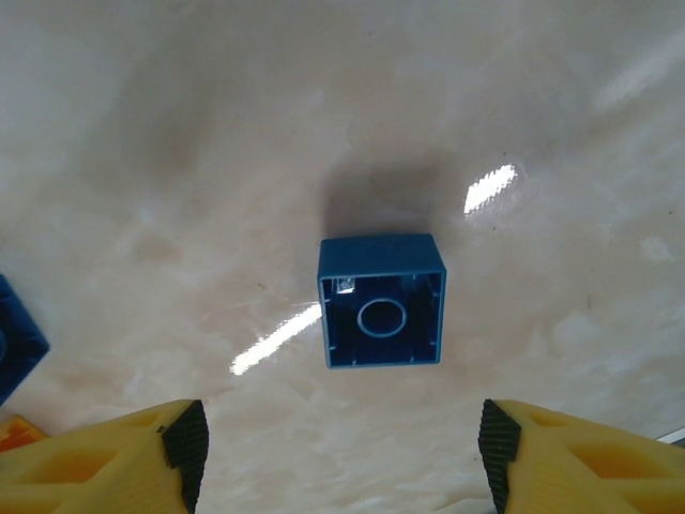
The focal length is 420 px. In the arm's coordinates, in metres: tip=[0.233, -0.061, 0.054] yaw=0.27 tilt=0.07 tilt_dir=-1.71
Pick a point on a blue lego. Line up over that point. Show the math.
Blue lego: at (380, 303)
Spot straight below the gripper: (347, 342)
Offset right in the image ≈ 0.008 m
Offset up in the image ≈ 0.008 m
Image right, in the arm's axes = (cos(yaw), sin(yaw)) = (cos(0.27), sin(0.27)) = (0.964, 0.267)
Image up, in the arm's axes = (-sin(yaw), cos(yaw)) = (-0.267, 0.964)
Move = offset right · image right + offset up · image up = 0.008 · (0.964, 0.267) + 0.008 · (-0.267, 0.964) = (0.006, 0.010) m
New position = tip + move = (0.233, -0.061) + (0.006, 0.010) = (0.239, -0.051) m
Distance to move = √(0.006² + 0.010²) = 0.012 m
Lined up before the move (within 0.02 m)? 0.012 < 0.02, so yes
